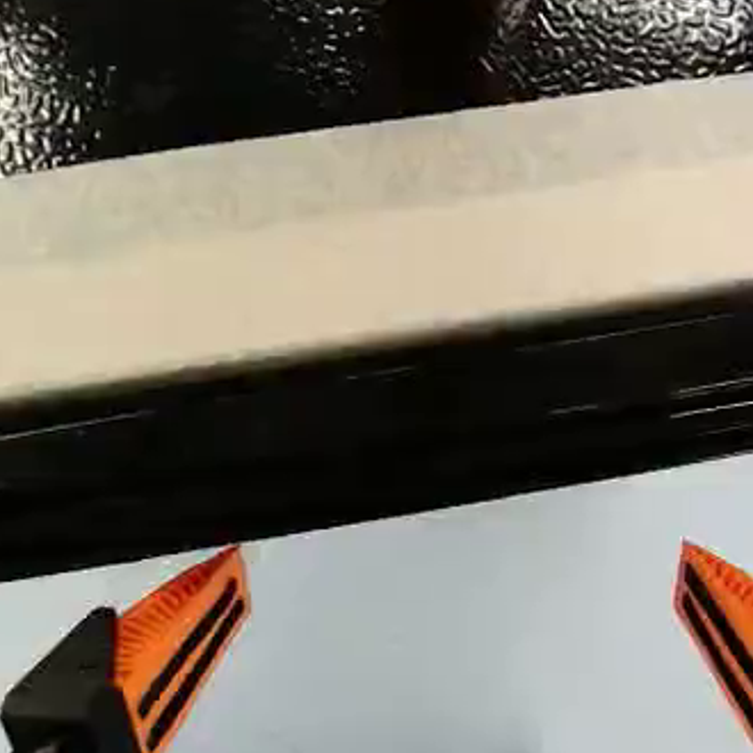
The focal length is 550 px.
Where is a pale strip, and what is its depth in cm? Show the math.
Location: (197, 258)
Edges: (413, 119), (447, 328)
Span in pixels = √((447 − 413)² + (328 − 119)²) = 212 px
Physical span ≈ 5.1 cm
Depth = focal length × physical span ÷ span in pixels = 550 × 5.1 ÷ 212 = 13.2 cm
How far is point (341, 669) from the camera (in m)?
0.90
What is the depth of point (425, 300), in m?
0.13
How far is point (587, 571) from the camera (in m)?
0.92
